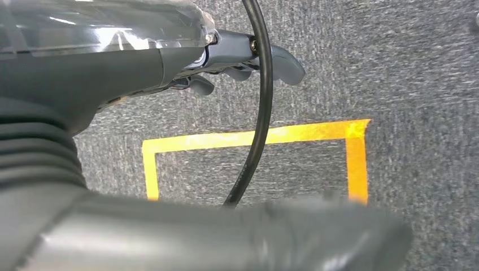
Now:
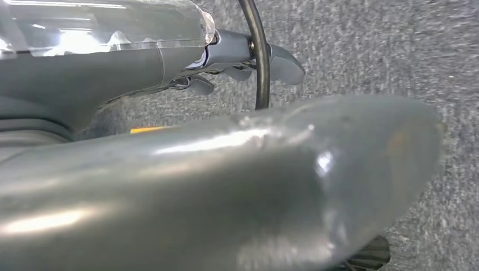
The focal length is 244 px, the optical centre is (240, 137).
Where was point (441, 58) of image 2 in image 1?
[388, 73]
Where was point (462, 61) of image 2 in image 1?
[404, 78]
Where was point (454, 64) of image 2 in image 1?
[398, 79]
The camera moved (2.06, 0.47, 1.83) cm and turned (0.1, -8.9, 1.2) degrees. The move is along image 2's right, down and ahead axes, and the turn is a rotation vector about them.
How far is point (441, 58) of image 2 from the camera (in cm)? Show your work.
In image 1: (388, 73)
Lens distortion: small
Without the rotation = (388, 73) rotated by (-0.1, 8.9, -1.2) degrees = (444, 62)
Parallax in y = 62 - 58 = 4 px, too small to triangulate
Depth by eye ≈ 53.2 cm
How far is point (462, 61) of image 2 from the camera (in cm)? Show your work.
In image 1: (404, 78)
Lens distortion: small
Without the rotation = (404, 78) rotated by (-0.1, 8.9, -1.2) degrees = (464, 66)
Parallax in y = 66 - 61 = 5 px, too small to triangulate
Depth by eye ≈ 51.7 cm
